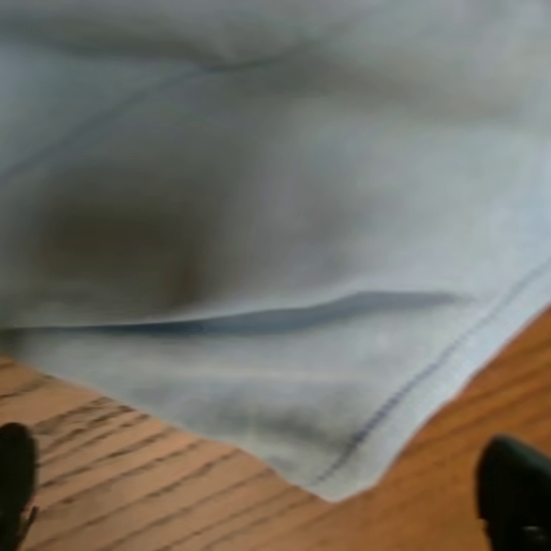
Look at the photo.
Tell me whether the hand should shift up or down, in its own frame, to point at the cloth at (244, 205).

up

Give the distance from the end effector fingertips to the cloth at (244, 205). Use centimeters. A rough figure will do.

6 cm

